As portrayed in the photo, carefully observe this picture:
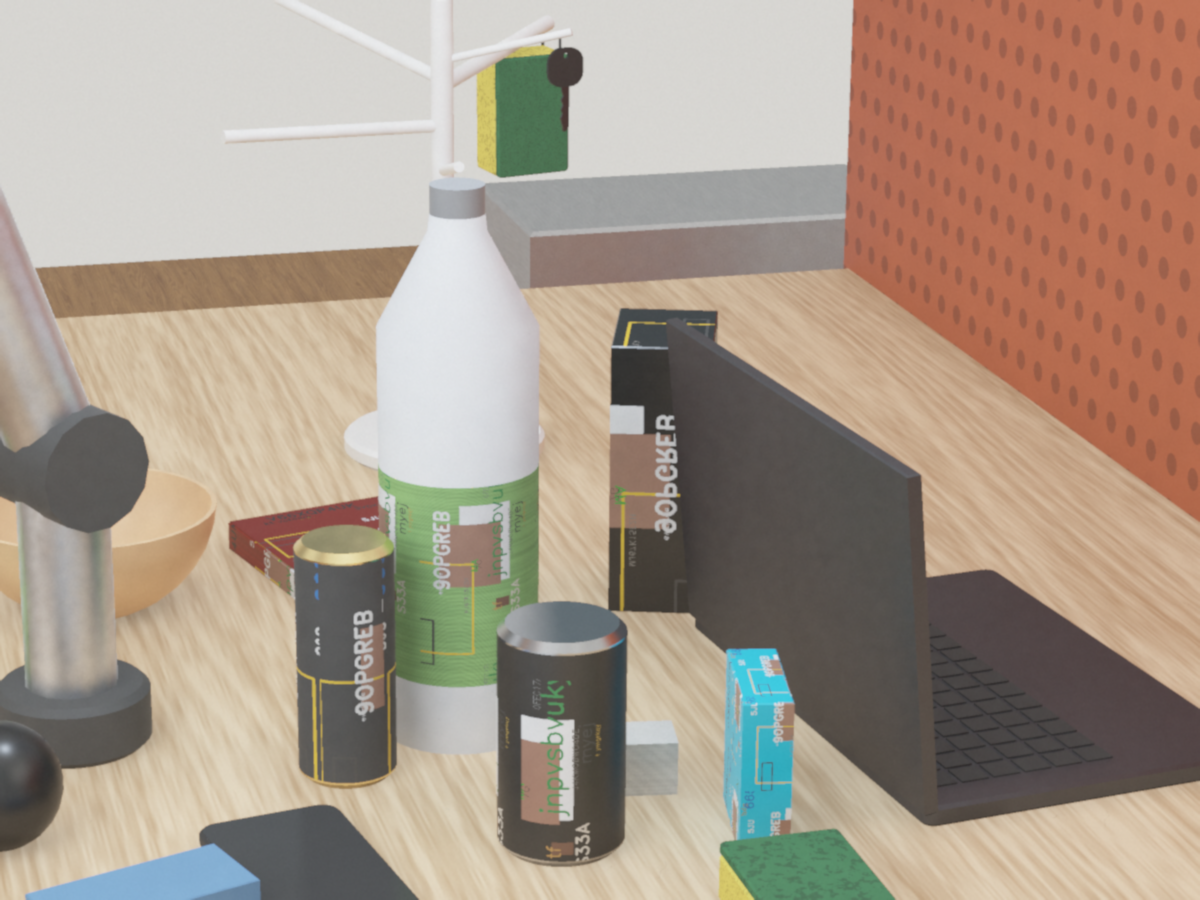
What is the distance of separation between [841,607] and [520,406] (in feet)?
0.666

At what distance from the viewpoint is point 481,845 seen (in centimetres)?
153.9

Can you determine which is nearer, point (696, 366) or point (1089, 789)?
point (1089, 789)

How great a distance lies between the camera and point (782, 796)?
151.7 cm

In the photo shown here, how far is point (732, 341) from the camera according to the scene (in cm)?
243.0

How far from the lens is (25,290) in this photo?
1.540 metres

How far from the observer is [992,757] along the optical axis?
161.8cm

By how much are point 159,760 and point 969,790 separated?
1.442 feet

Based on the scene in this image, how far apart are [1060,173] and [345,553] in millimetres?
834

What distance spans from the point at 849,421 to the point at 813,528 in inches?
24.34

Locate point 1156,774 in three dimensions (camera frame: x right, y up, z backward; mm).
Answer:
(299, -174, -1608)

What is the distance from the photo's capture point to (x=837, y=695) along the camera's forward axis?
1.635 metres

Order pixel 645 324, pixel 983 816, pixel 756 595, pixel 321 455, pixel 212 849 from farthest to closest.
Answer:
pixel 321 455 > pixel 645 324 > pixel 756 595 > pixel 983 816 > pixel 212 849

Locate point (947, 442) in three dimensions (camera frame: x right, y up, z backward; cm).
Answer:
(25.4, 0.5, -218.3)

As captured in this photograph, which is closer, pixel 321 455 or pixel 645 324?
pixel 645 324

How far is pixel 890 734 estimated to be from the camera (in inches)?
62.13

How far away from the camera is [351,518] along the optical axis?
195.8 centimetres
